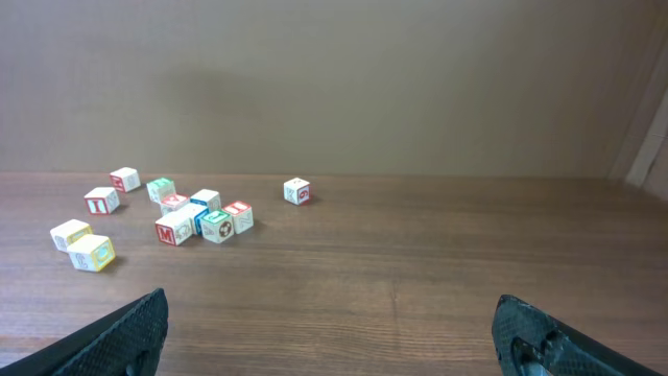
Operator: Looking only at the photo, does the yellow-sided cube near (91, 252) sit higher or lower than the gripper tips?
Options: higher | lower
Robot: higher
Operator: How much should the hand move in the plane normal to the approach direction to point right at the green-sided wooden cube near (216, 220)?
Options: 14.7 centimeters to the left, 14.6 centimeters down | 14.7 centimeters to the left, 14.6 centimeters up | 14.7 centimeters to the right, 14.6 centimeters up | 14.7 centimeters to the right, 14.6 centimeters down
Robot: 14.7 centimeters to the left, 14.6 centimeters down
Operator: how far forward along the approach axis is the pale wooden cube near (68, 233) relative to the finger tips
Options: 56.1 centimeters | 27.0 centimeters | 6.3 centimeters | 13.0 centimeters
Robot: 27.0 centimeters
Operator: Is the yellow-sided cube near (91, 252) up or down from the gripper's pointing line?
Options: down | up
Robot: down
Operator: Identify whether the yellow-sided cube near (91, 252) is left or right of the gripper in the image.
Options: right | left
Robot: left
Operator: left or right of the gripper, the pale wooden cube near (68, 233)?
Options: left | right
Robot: left
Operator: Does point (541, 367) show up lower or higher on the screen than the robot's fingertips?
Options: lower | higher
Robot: lower
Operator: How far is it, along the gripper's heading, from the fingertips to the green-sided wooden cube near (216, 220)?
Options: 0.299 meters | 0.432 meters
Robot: 0.299 meters
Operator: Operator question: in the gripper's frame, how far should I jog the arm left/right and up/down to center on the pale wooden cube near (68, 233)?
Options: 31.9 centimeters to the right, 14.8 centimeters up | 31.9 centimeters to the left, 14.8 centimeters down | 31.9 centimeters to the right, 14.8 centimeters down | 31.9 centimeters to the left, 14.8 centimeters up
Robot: 31.9 centimeters to the left, 14.8 centimeters down
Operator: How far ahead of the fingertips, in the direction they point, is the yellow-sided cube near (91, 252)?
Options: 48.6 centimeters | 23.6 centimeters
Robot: 23.6 centimeters
